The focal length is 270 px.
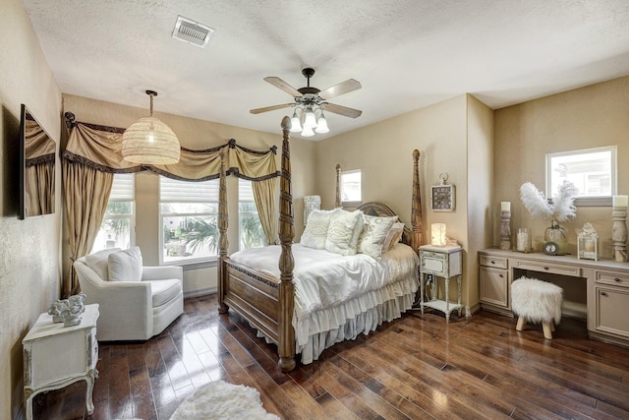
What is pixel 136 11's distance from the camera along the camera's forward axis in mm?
1949

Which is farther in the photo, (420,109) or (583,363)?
(420,109)

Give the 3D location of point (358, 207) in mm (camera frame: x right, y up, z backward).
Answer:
(785, 53, -4844)

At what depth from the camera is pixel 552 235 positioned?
10.6ft

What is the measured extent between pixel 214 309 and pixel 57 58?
323 centimetres

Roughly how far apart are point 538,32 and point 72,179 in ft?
16.5

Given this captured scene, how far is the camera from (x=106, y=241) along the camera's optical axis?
3691 mm

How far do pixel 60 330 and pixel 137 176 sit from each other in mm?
2548

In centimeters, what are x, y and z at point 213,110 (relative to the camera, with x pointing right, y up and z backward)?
(-147, 145, -394)

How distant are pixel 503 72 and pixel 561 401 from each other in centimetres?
297

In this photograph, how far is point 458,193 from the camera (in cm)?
348

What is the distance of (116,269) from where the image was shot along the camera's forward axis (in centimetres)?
289

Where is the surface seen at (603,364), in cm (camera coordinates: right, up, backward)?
(253, -135, -236)

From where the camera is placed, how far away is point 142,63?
2.66 meters

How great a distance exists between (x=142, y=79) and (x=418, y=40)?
2860mm

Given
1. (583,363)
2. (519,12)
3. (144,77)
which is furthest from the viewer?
(144,77)

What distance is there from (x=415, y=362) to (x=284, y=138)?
2334 mm

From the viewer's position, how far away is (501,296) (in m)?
3.40

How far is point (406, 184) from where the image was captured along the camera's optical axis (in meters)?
4.11

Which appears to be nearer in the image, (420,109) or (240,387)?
(240,387)

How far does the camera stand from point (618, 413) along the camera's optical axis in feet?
5.94

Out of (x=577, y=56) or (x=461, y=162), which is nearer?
(x=577, y=56)

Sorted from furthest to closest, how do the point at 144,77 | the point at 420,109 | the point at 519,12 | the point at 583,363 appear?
the point at 420,109
the point at 144,77
the point at 583,363
the point at 519,12
